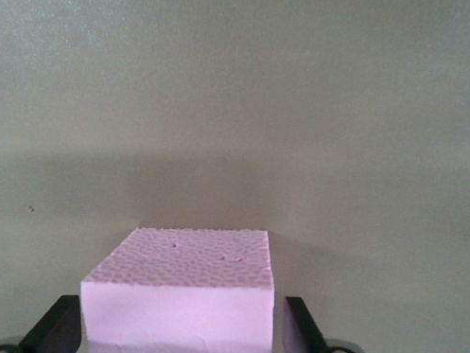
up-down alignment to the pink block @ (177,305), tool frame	Up 3.0 centimeters
